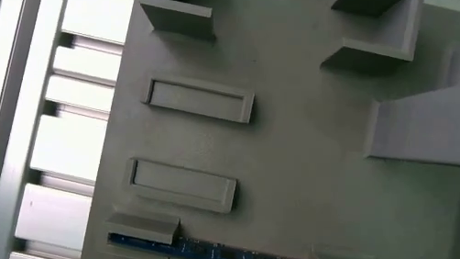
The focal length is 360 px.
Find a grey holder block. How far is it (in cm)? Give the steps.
Position in the image: (206, 98)
Endpoints: (146, 86), (251, 107)
Size in the image = √((251 − 146)² + (107 − 86)²) = 107 px
Physical size ≈ 5.6 cm
Depth = focal length × physical size / size in the image = 360 × 5.6 / 107 = 18.8 cm
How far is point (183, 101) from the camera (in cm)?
19.0
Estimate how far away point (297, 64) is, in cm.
20.1
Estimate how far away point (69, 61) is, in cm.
20.5
